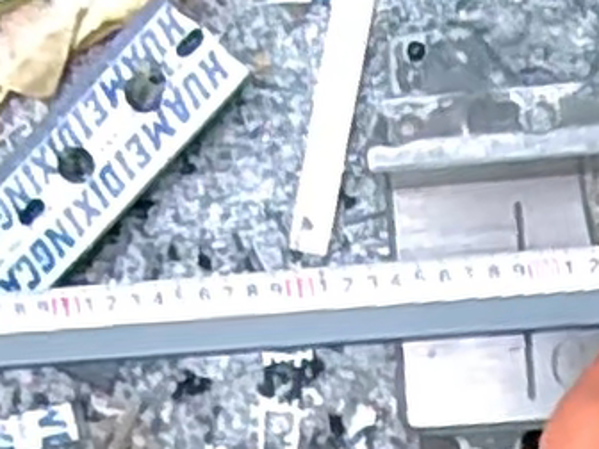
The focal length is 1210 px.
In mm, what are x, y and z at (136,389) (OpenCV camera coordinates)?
(-83, 85, 629)

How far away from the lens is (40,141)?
62.6 cm

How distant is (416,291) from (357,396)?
12.4cm

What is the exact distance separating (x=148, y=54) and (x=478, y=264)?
21.3 centimetres

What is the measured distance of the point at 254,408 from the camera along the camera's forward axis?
60.9 centimetres

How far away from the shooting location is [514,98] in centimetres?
49.6

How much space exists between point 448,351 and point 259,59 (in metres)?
0.199

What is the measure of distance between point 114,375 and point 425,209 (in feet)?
0.681

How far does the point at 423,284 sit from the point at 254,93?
0.179m

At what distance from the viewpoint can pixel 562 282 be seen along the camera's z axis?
1.554ft

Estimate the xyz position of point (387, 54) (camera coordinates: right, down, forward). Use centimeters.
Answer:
(4.4, -8.4, 59.9)

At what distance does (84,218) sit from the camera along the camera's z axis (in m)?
0.622

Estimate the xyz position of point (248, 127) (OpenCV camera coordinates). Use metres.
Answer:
(-0.025, -0.049, 0.624)

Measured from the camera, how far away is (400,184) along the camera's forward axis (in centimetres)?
52.0

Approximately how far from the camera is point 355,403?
595mm

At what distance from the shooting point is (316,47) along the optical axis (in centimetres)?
61.7

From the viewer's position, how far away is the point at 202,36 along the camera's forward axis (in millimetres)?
601

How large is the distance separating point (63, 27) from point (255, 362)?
0.201 m
